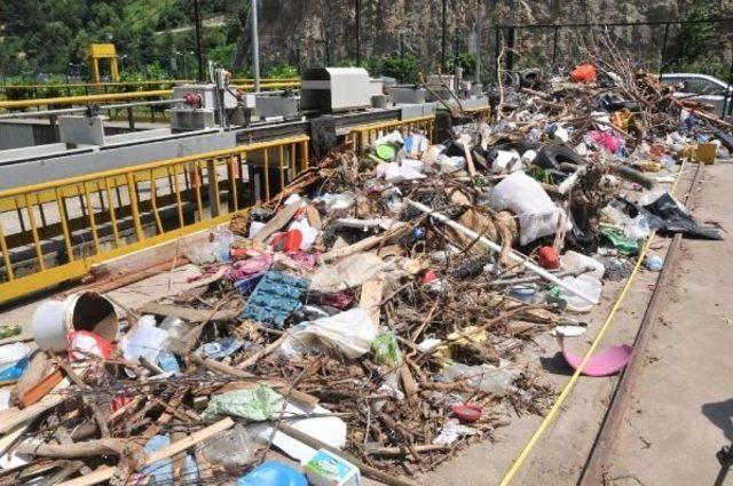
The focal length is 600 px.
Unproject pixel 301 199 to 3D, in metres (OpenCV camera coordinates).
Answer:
(-0.94, -0.63, 8.64)

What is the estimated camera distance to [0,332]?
221 inches

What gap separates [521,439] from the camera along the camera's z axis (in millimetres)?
4086

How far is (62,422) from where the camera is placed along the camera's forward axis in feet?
13.2

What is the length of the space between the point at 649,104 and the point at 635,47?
25.4 meters

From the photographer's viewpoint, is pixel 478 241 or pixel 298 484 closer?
pixel 298 484

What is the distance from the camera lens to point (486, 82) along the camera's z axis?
31.2 m

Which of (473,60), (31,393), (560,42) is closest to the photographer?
(31,393)

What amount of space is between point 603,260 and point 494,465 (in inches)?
163

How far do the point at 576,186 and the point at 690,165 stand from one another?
744 centimetres

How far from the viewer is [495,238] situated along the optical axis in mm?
6867

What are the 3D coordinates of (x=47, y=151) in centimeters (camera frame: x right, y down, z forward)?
(-419, -120, 783)

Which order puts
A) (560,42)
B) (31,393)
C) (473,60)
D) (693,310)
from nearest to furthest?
(31,393) < (693,310) < (473,60) < (560,42)

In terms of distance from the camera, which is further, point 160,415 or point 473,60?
point 473,60

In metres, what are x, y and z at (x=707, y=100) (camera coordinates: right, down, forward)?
(10.62, -4.46, 18.58)

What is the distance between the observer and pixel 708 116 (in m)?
16.7

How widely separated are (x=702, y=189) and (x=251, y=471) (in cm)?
1072

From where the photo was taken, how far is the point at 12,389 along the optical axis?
14.6 feet

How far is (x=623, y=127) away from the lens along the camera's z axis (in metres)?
14.8

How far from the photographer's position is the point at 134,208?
23.8 feet

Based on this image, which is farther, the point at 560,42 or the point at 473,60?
the point at 560,42

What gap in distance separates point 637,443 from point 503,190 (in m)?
3.87

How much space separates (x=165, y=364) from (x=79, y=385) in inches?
24.5
